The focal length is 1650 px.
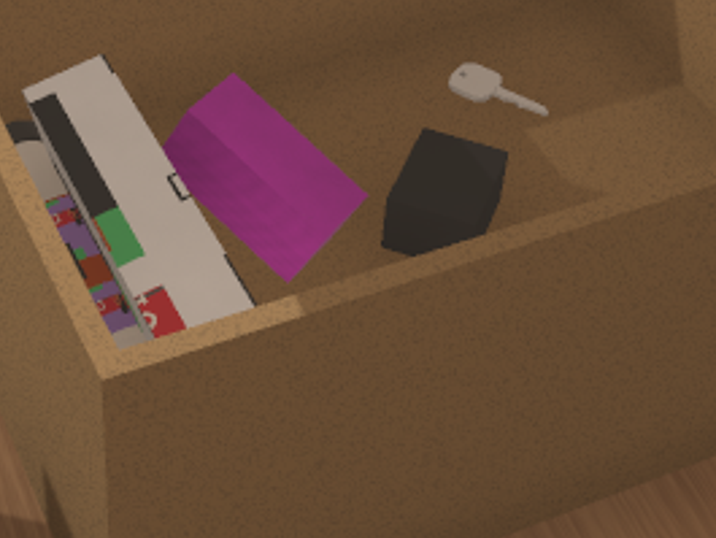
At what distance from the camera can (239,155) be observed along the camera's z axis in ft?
2.203

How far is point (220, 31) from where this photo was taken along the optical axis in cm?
81.4

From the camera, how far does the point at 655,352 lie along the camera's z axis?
24.58 inches

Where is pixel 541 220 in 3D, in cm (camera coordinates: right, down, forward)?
(6.0, -1.6, 54.8)

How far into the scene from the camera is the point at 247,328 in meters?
0.505

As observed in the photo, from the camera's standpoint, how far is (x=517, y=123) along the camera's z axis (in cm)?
83.7

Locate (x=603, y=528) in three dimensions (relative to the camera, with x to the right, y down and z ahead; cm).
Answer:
(9.6, 10.2, 67.5)

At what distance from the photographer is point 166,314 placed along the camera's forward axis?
603 mm

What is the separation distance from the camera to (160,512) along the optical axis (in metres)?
0.547

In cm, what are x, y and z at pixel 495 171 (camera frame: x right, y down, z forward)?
(6.3, -4.5, 76.4)

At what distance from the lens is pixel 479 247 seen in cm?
53.7

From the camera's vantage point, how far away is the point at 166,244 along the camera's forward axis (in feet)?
2.047
